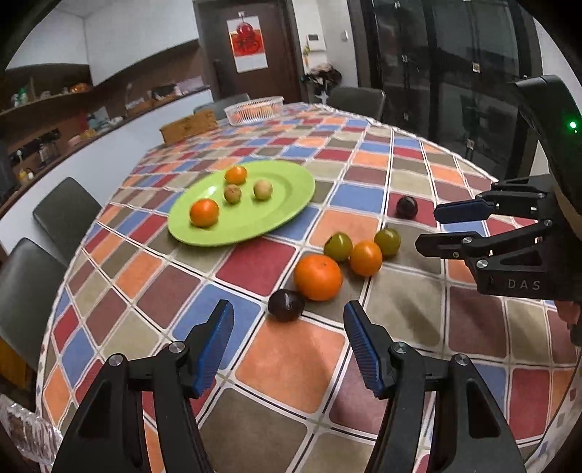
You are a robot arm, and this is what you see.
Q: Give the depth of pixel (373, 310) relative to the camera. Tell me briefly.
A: Approximately 17.1 cm.
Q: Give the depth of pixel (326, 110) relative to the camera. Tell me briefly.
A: Approximately 80.4 cm.
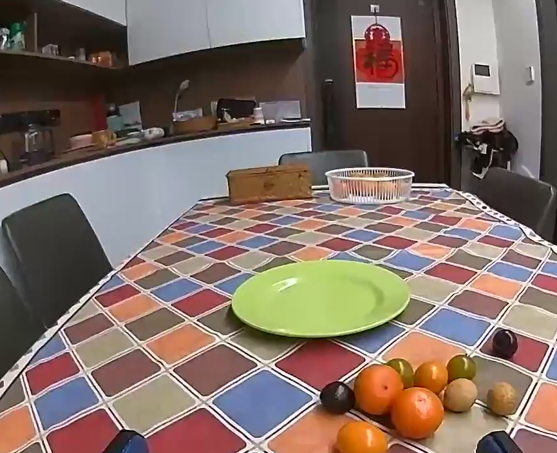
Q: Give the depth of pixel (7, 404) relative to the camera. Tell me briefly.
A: Approximately 33.3 cm.
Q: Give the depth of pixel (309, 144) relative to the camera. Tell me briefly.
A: Approximately 220.1 cm.
